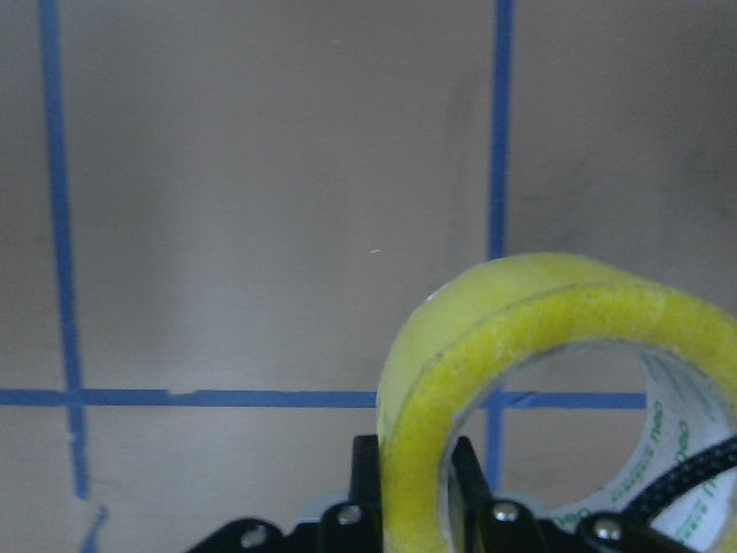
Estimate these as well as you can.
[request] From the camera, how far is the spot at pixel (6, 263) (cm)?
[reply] 29.8
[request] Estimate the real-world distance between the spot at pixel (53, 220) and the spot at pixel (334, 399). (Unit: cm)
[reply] 18.6
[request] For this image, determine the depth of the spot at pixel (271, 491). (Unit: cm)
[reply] 32.0
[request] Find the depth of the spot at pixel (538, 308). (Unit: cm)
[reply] 13.4
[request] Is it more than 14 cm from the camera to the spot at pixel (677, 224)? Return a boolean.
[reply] true
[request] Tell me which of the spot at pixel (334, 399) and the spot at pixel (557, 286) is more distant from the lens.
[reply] spot at pixel (334, 399)
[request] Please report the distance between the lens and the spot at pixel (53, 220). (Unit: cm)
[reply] 29.5
